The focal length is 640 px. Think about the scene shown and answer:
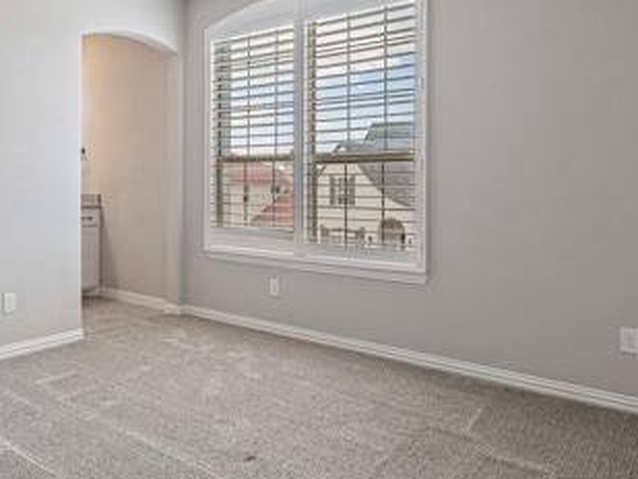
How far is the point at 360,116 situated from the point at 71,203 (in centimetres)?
209

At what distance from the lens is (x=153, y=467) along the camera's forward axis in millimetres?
2633

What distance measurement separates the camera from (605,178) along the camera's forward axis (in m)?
3.54

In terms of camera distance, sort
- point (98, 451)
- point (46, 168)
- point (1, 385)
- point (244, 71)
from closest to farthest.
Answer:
point (98, 451) → point (1, 385) → point (46, 168) → point (244, 71)

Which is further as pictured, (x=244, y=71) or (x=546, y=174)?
(x=244, y=71)

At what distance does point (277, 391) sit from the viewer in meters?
3.60

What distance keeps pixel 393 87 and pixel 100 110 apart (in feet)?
9.99

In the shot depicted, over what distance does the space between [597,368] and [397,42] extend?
215 centimetres

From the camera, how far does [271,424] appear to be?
316cm

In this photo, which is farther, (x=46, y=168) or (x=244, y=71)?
(x=244, y=71)

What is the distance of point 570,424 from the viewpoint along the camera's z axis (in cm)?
339

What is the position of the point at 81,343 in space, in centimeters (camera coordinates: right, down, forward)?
(-164, 72, 432)

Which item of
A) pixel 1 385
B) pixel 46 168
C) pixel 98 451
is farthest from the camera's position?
pixel 46 168

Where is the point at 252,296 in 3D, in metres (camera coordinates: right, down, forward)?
(-0.52, 0.42, 4.93)

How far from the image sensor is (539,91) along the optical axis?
3678mm

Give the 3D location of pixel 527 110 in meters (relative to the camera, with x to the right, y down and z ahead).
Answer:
(1.12, -0.72, 3.73)

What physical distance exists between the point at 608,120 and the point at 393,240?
1388mm

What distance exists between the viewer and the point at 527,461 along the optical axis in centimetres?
295

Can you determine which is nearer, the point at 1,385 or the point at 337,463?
the point at 337,463

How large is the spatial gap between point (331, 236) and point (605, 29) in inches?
79.8

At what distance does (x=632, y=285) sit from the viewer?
11.6 ft

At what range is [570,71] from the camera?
11.7 ft

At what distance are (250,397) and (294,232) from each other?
152 cm
